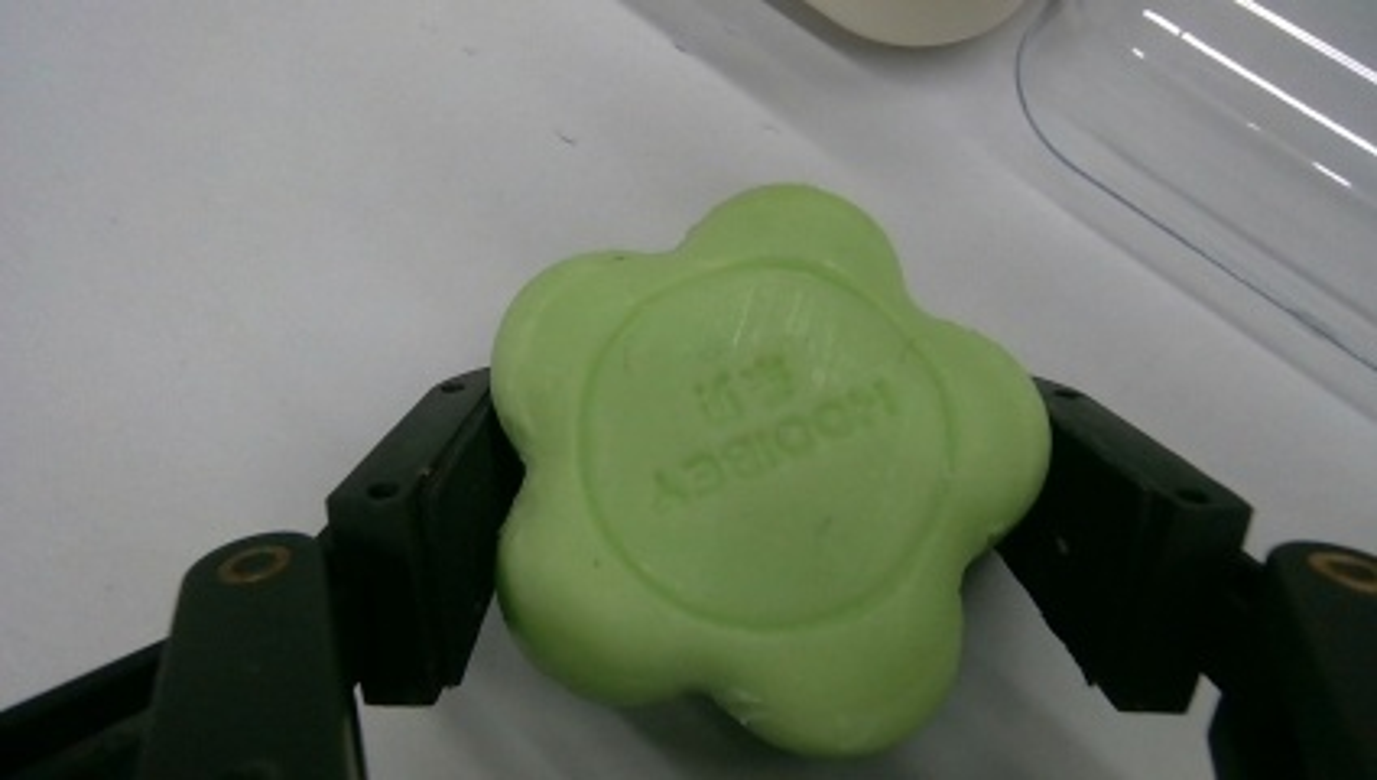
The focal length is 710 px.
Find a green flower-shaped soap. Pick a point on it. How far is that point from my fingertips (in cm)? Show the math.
Where the fingertips would meet: at (743, 430), depth ≈ 11.2 cm
Green flower-shaped soap: at (781, 437), depth ≈ 7.2 cm
Forward = object depth − fingertip depth = 7.2 − 11.2 = -4.0 cm
Right of the fingertips ≈ 0.1 cm
Down from the fingertips ≈ -0.2 cm
Straight-line distance = √(forward² + right² + down²) = √((-4.0)² + 0.1² + (-0.2)²) = 4.0 cm
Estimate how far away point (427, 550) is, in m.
0.07
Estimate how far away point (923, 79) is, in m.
0.12
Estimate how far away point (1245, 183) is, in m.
0.12
